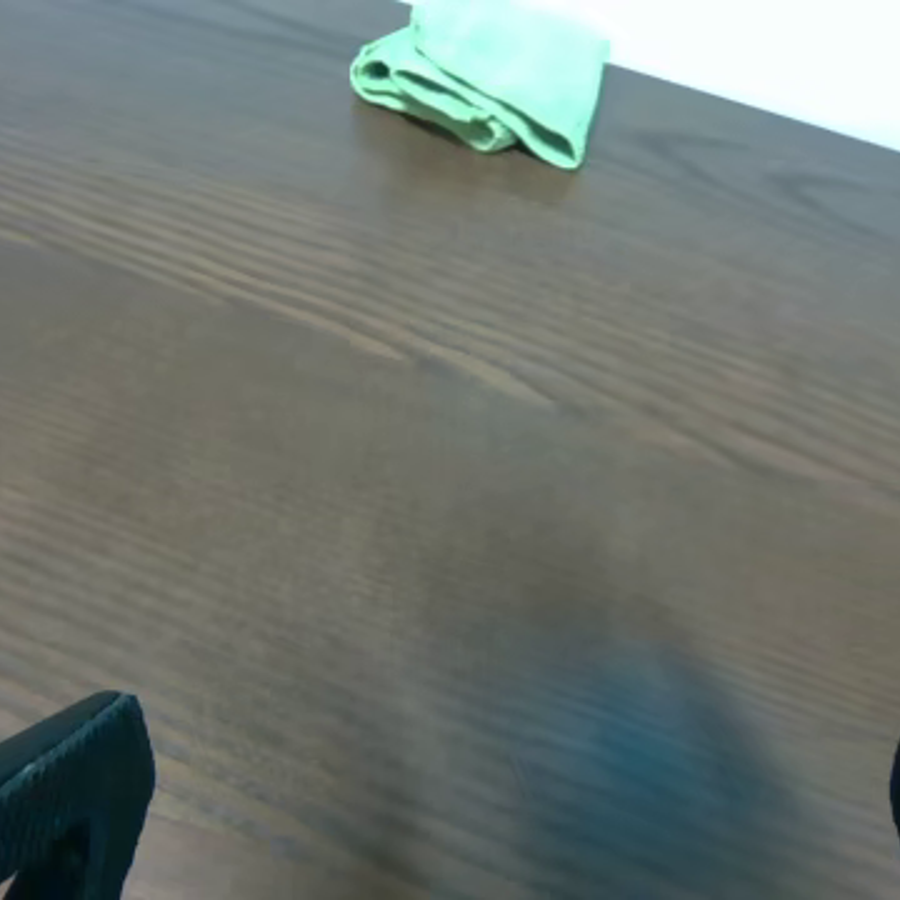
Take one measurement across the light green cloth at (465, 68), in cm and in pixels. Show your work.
Actual span ~ 12.9 cm
Opposite edges: (371, 44), (596, 101)
Apparent span = sqrt((596 - 371)**2 + (101 - 44)**2) = 232 px
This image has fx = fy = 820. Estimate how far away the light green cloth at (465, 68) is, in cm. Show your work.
Depth = focal length * actual span / apparent span = 820 * 12.9 / 232 = 45.6 cm
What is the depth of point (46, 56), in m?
0.432
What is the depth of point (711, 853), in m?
0.220
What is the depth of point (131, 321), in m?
0.313
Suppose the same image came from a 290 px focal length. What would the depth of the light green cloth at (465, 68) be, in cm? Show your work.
Depth = focal length * actual span / apparent span = 290 * 12.9 / 232 = 16.1 cm
